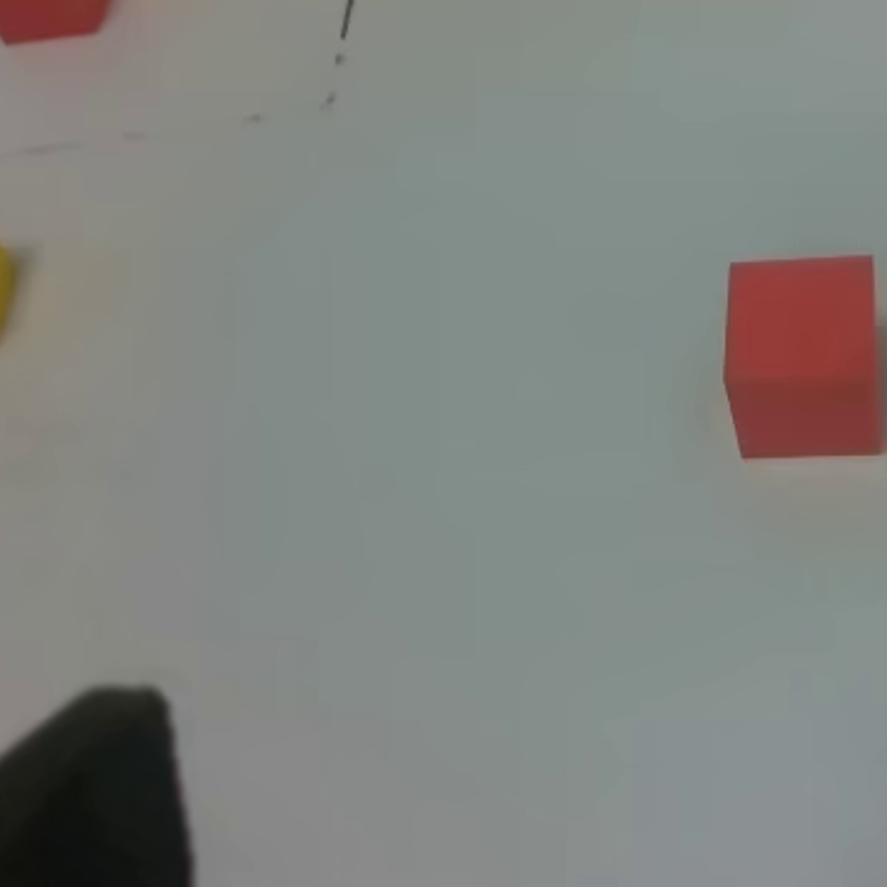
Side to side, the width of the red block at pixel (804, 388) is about 4 cm.
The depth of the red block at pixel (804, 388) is 40 cm.
